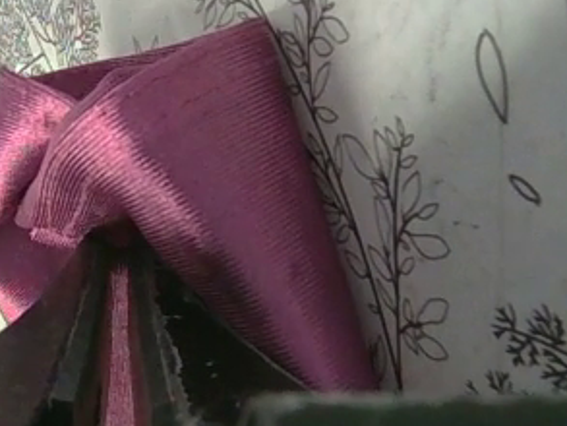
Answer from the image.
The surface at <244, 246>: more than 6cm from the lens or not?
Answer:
Yep.
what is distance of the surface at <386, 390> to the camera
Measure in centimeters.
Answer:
The distance between the lens and the surface at <386, 390> is 11.0cm.
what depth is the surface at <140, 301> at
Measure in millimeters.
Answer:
Relative to the camera, the surface at <140, 301> sits at a depth of 113mm.
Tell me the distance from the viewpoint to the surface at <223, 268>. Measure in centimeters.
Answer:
The surface at <223, 268> sits 11.1cm from the camera.
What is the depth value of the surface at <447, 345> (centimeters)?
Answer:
From the viewpoint of this photo, the surface at <447, 345> is 9.9cm away.
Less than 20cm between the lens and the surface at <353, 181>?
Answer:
Yep.
